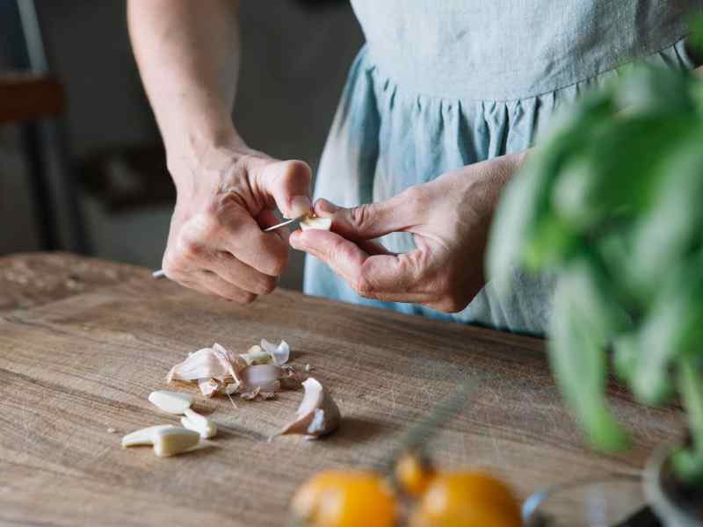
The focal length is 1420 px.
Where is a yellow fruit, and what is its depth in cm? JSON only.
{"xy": [414, 474], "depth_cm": 71.2}
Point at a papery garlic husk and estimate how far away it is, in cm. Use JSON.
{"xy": [207, 365], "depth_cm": 102.5}
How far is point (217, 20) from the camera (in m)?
1.272
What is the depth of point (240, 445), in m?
0.927
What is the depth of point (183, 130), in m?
1.208
